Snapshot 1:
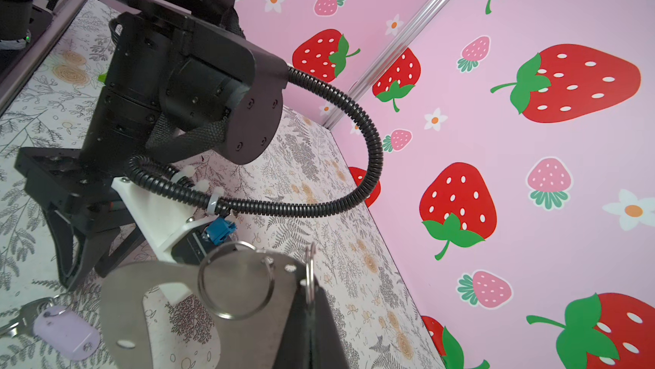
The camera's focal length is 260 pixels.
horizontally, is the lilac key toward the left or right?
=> Left
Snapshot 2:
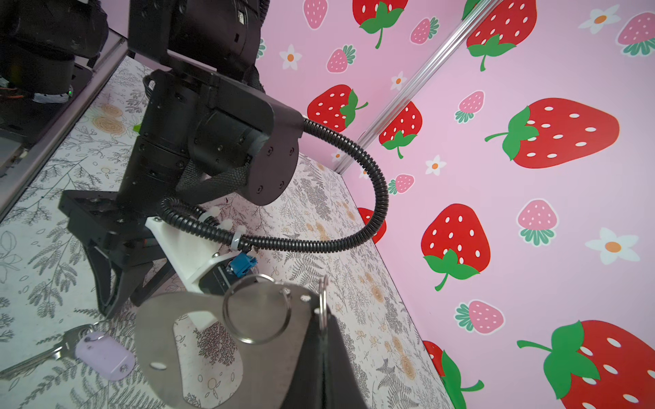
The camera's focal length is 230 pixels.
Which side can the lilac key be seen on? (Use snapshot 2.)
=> Left
